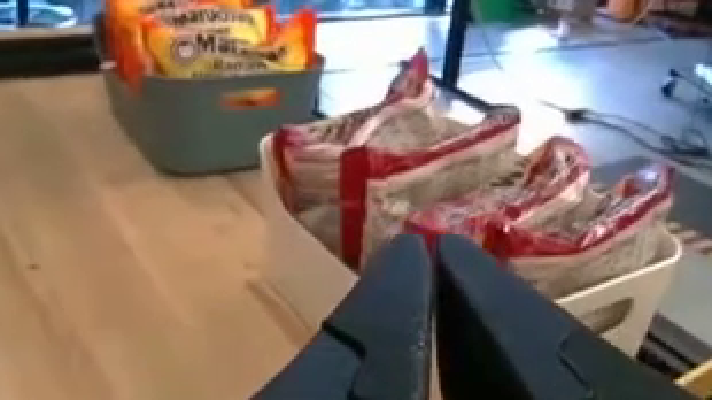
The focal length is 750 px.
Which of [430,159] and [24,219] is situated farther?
[24,219]

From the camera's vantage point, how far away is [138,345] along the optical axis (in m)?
0.373

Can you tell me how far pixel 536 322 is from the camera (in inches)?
3.00

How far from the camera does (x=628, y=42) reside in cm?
470.8

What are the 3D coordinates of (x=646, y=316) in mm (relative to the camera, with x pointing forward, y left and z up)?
(346, -134, -53)

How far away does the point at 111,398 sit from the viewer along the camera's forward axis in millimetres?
340

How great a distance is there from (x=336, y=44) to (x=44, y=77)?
322.4cm

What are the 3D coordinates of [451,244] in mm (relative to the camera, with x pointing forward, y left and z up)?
(101, -13, -6)

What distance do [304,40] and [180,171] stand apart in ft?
0.431

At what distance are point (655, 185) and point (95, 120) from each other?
1.529 feet

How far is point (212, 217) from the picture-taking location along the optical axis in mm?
496

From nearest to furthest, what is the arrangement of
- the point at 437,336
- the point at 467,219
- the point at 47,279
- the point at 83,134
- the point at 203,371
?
the point at 437,336 → the point at 467,219 → the point at 203,371 → the point at 47,279 → the point at 83,134

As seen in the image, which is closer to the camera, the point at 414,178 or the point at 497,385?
the point at 497,385

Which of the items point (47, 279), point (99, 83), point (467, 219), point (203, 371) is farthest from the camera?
point (99, 83)

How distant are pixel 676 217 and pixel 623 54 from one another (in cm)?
223.2

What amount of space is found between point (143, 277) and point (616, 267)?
0.257 metres

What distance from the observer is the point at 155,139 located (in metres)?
0.532

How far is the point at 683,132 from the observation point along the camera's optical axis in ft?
10.718

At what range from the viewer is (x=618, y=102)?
359.5 centimetres

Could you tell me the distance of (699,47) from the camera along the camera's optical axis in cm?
473.9

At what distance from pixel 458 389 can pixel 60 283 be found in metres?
0.368

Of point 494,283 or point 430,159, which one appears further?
point 430,159

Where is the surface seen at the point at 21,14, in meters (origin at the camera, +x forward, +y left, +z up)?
(3.276, 1.495, 0.829)
